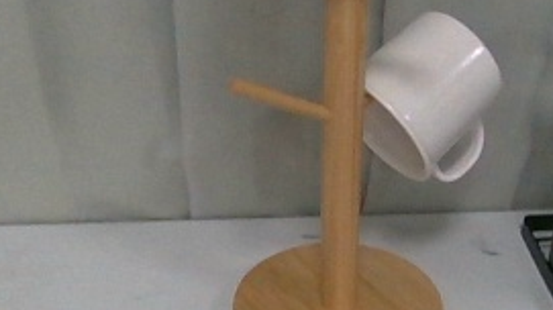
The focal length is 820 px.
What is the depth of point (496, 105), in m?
0.527
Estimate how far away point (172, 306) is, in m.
0.509
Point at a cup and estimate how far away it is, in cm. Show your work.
Position in the image: (431, 78)
Edge pixels: (404, 175), (450, 16)
Size in pixels = sqrt((450 - 404)^2 + (175 - 16)^2) = 166 px
Real size ≈ 9.1 cm
Distance = focal length * real size / size in pixels = 820 * 9.1 / 166 = 45.0 cm
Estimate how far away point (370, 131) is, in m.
0.462
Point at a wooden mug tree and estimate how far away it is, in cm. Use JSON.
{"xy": [331, 306], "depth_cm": 47.9}
